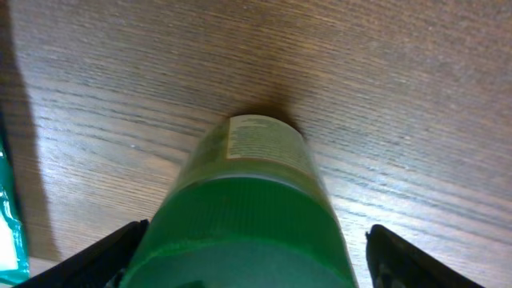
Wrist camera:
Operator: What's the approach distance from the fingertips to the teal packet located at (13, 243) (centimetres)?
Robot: Approximately 4.5 centimetres.
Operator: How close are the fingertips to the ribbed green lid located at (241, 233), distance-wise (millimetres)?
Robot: Approximately 40 millimetres.
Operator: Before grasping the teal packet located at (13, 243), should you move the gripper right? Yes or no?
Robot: No.
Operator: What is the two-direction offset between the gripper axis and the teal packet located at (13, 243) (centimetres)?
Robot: 14.7 centimetres to the left, then 5.0 centimetres down.
